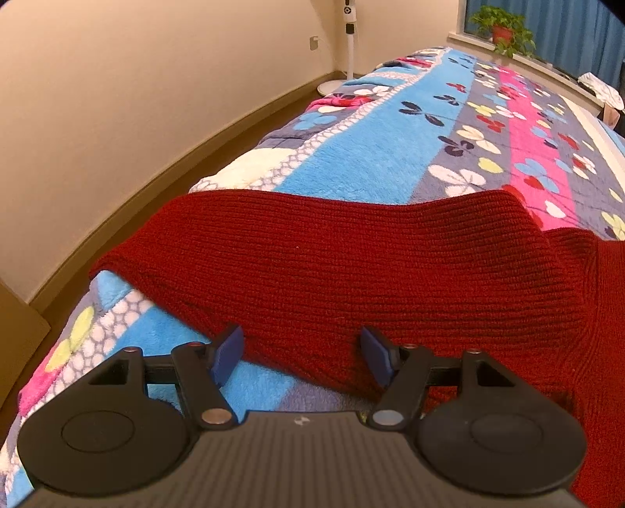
Q1. Quick one: the surface at (x=231, y=64) nearer the lens than the surface at (x=330, y=304)? Reply YES or NO.
A1. NO.

Q2. Distance from the surface at (x=354, y=67) to the surface at (x=231, y=64) in centimeters? A rough figure will do. Say it as you would aloud.
A2. Ninety-one centimetres.

Q3. Depth to the surface at (x=354, y=67), please. Answer in centimeters. A rough figure will do. Say it as you would aloud.
A3. One hundred fifty-seven centimetres.

Q4. camera to the surface at (x=407, y=84) distance pls
Answer in centimeters. A rough figure will do. Say it as you would aloud.
A4. Forty-seven centimetres.

Q5. I'd like the distance from the camera to the surface at (x=120, y=261). Answer in centimeters. A rough figure will do. Say it as you would aloud.
A5. Twenty centimetres.

Q6. what depth is the surface at (x=138, y=328) at
Answer in centimeters. A rough figure will do. Say it as you would aloud.
A6. Seventeen centimetres.

Q7. Please give distance of the surface at (x=418, y=358) from the surface at (x=138, y=328). Answer in centimeters. A rough figure will do. Say it as you would aloud.
A7. Seventeen centimetres.

Q8. Is the surface at (x=418, y=358) more distant from the camera than 20 centimetres? Reply YES or NO.
A8. NO.

